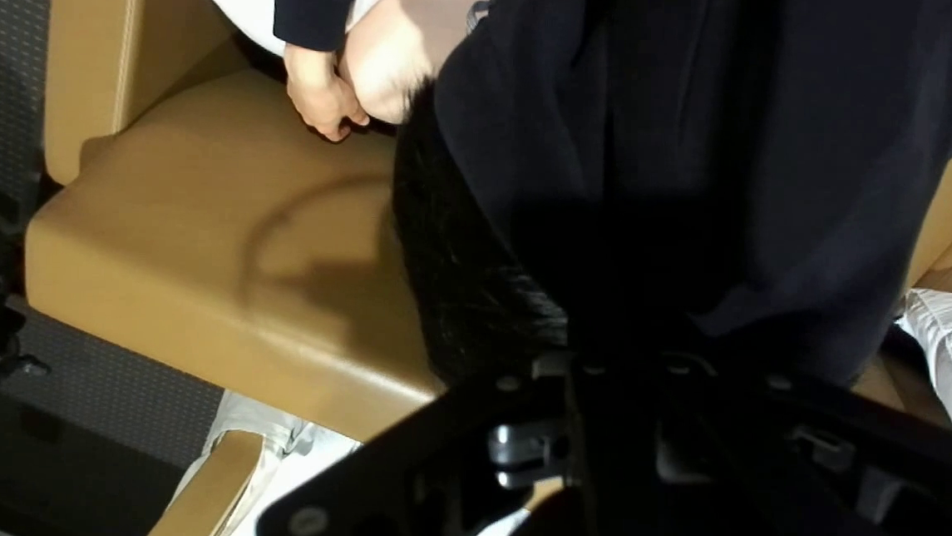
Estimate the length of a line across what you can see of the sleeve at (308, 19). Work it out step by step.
Real span ≈ 7.3 cm
Edges: (274, 19), (347, 19)
Apparent span = 347 - 274 = 73 px
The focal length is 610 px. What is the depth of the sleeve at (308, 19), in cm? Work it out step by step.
Distance = focal length × real span / apparent span = 610 × 7.3 / 73 = 61.0 cm
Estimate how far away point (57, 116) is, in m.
0.767
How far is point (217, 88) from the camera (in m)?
0.859
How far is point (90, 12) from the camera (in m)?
0.698
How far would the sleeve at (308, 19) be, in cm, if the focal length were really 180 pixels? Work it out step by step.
Distance = focal length × real span / apparent span = 180 × 7.3 / 73 = 18.0 cm
